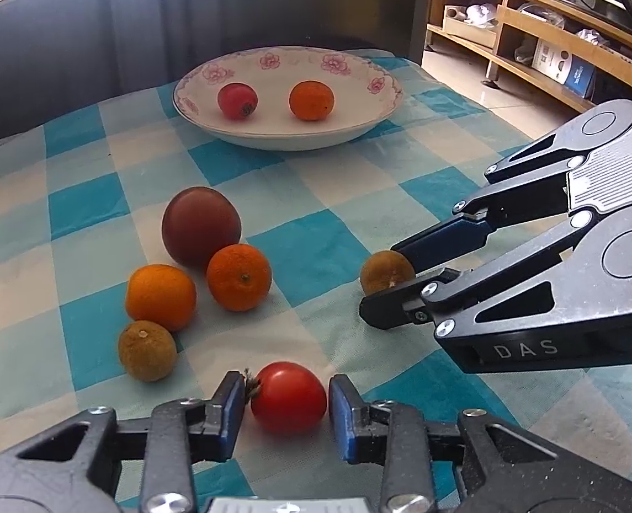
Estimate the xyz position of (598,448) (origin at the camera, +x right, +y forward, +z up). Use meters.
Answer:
(0.131, 0.138, -0.083)

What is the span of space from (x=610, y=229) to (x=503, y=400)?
9.5 cm

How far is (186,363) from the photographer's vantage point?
165 millimetres

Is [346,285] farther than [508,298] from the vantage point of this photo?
Yes

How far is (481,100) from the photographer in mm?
1130

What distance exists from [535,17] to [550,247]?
1.24 meters

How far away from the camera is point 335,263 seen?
21.2 cm

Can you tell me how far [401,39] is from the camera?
1.475 ft

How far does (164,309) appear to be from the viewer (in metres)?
0.16

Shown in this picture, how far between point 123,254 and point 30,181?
0.425 feet

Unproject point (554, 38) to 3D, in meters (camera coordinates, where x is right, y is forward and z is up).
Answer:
(0.694, 0.913, 0.636)

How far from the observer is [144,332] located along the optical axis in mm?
150

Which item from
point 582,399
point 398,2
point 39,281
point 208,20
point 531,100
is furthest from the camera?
point 531,100

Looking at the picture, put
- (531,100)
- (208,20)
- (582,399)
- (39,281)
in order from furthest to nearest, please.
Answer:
(531,100) → (208,20) → (39,281) → (582,399)

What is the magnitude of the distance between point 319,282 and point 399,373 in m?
0.06

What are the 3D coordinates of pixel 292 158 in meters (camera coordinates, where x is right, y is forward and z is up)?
(-0.016, 0.277, 0.068)

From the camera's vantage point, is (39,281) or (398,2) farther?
(398,2)

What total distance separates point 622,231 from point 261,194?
0.20 metres

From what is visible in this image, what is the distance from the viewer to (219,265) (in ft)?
0.58

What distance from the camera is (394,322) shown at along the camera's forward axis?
0.563 ft

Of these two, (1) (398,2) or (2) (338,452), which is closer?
(2) (338,452)

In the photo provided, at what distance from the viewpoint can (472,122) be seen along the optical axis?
0.34m

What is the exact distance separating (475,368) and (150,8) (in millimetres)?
360
